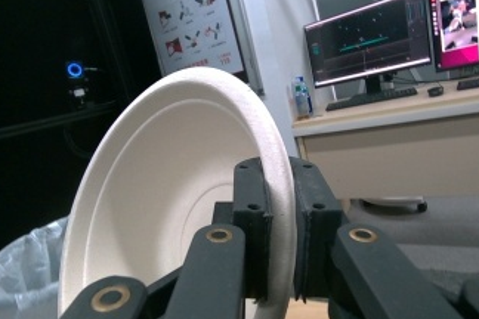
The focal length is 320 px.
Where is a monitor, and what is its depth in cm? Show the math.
Position in the image: (367, 42)
Opposite edges: (358, 7), (381, 75)
Size in the image = √((381 - 358)² + (75 - 7)²) = 72 px
Physical size ≈ 35.5 cm
Depth = focal length × physical size / size in the image = 320 × 35.5 / 72 = 157.8 cm
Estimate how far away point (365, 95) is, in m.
1.70
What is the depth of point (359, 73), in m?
1.70
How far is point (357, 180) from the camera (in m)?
1.50
